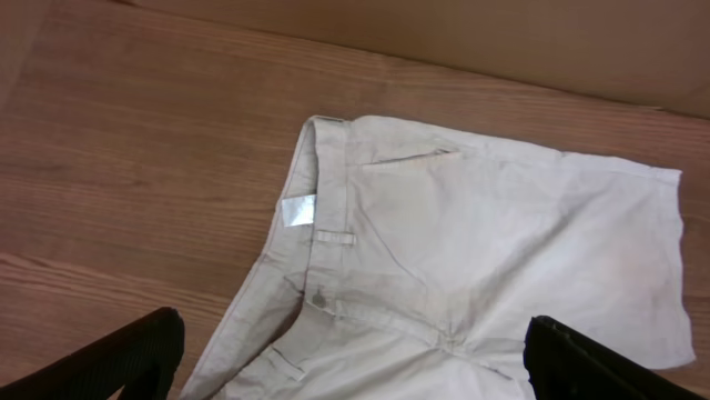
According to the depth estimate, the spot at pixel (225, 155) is 49 cm from the camera.
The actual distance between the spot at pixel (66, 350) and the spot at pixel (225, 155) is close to 30 cm.
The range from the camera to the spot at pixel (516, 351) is 45 cm.
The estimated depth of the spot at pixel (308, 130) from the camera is 50 cm.
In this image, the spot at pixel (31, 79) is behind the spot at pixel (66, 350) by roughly 7 cm.
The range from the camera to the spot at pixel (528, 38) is 45 cm.
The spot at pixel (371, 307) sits 45 cm from the camera.
